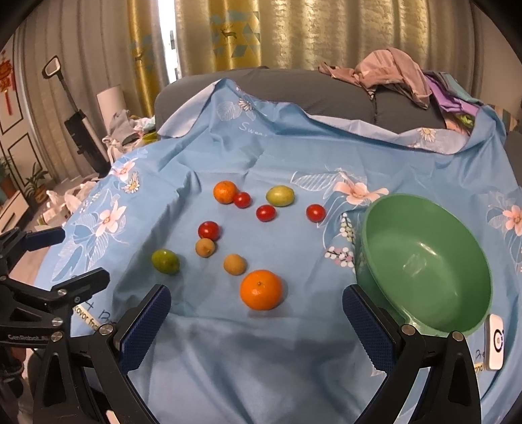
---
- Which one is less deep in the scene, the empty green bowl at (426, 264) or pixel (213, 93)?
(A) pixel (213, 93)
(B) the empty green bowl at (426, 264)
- (B) the empty green bowl at (426, 264)
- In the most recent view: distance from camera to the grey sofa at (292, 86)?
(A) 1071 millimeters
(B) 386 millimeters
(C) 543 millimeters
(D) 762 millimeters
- (C) 543 millimeters
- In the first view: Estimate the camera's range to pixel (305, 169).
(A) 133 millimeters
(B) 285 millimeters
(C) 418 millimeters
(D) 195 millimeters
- (C) 418 millimeters
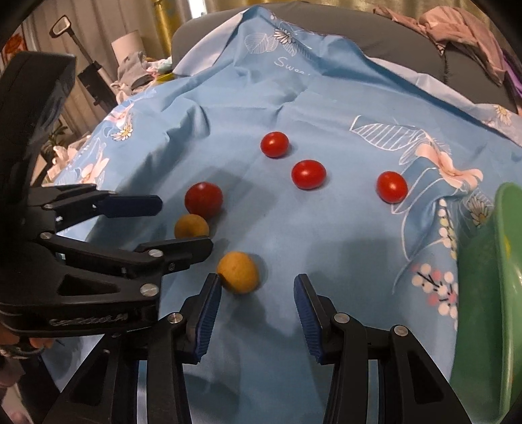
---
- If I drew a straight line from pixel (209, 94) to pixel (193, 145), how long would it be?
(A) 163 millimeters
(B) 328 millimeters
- (A) 163 millimeters
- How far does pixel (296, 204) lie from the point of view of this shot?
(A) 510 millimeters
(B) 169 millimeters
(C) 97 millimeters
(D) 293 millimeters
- (B) 169 millimeters
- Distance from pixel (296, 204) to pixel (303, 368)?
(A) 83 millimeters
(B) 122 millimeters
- (B) 122 millimeters
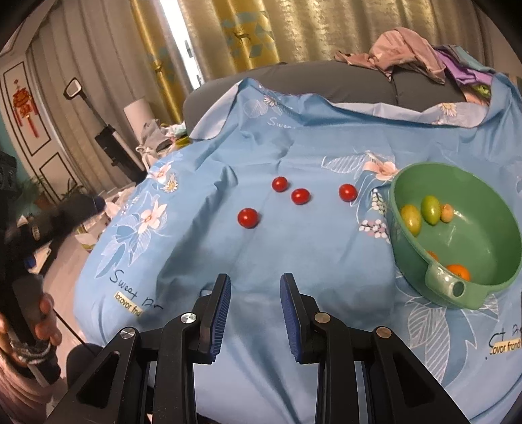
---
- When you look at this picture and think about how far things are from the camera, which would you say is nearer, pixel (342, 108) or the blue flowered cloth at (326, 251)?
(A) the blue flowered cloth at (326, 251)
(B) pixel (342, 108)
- (A) the blue flowered cloth at (326, 251)
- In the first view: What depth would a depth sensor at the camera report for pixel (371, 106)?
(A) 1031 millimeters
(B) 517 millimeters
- (B) 517 millimeters
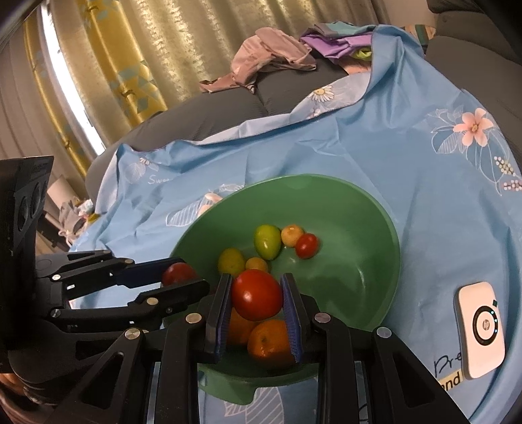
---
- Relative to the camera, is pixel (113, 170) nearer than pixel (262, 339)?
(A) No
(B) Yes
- (A) No
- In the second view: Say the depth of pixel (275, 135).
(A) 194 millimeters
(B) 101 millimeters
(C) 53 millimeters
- (A) 194 millimeters
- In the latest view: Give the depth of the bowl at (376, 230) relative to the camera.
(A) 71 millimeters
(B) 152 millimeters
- (B) 152 millimeters
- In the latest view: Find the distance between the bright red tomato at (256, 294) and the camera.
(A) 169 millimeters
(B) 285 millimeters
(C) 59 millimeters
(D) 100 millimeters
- (D) 100 millimeters
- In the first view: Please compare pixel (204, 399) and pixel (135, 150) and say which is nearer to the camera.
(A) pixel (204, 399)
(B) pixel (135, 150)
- (A) pixel (204, 399)
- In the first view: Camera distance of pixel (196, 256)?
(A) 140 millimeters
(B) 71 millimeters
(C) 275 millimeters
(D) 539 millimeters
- (C) 275 millimeters
